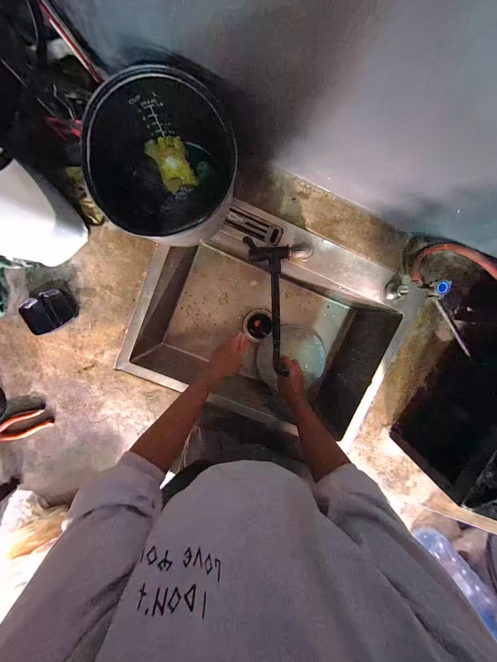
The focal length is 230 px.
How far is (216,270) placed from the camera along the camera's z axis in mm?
714

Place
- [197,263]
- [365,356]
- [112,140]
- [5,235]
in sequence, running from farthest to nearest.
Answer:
[197,263] > [365,356] > [112,140] > [5,235]

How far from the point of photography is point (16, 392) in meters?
0.525

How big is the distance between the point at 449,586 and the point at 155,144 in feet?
2.493

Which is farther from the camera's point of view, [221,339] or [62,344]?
[221,339]

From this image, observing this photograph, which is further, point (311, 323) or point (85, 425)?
point (311, 323)

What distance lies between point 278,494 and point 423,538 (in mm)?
1817

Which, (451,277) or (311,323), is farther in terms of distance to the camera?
(311,323)

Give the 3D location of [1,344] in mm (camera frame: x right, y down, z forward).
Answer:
(-543, 30, 509)

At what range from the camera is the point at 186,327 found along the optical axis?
72.8 cm

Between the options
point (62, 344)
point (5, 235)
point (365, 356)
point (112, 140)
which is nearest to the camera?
point (5, 235)

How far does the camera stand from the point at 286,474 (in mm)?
376

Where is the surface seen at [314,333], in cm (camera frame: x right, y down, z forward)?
(21.3, 0.9, 74.4)

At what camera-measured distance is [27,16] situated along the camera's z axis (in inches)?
13.74

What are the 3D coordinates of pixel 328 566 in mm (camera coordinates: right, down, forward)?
(85, 249, 245)

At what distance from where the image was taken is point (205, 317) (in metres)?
0.732

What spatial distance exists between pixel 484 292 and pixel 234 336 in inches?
25.40

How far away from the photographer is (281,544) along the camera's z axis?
0.876ft

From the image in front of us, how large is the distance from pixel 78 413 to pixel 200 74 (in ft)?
2.289

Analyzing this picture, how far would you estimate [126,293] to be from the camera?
0.511 metres

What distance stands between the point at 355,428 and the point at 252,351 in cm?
35.2

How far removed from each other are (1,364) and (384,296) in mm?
874

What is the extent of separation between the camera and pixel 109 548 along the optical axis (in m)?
0.236
